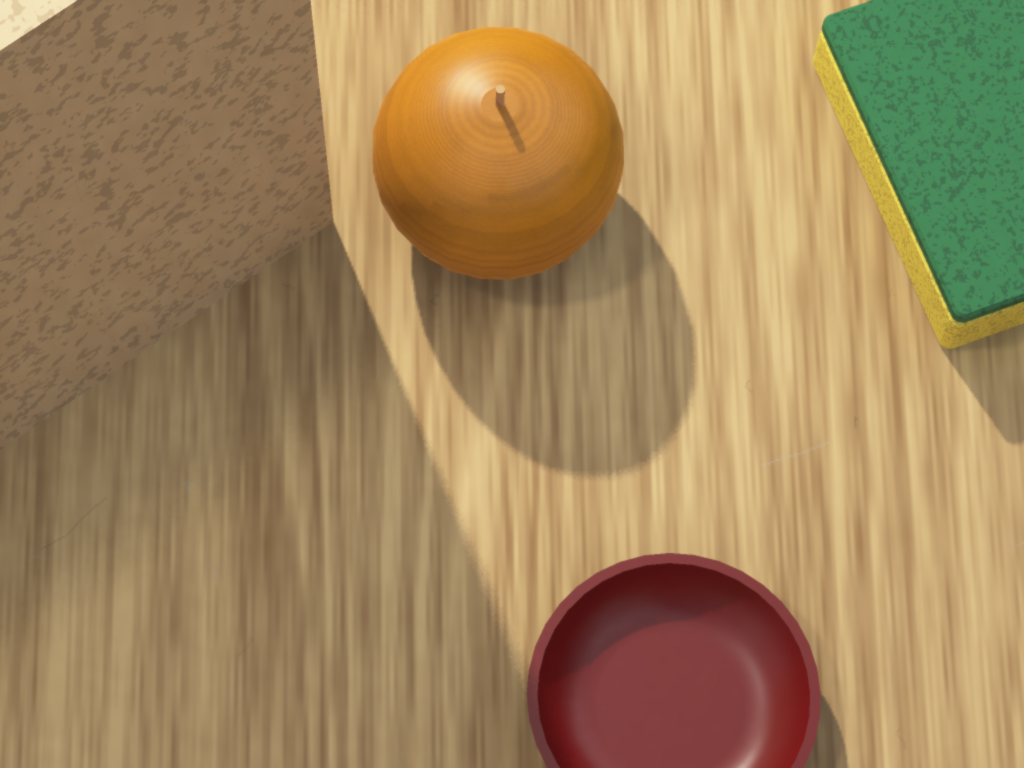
The distance between the lens and the bowl seen at <673, 672> is 82.4 centimetres.
The distance between the lens and the spot at <295, 237> is 86.3 centimetres.
Going straight from the bowl seen at <673, 672> to the spot at <561, 184> covers 14.4 centimetres.
The spot at <768, 723> appears at a camera distance of 81.8 centimetres.
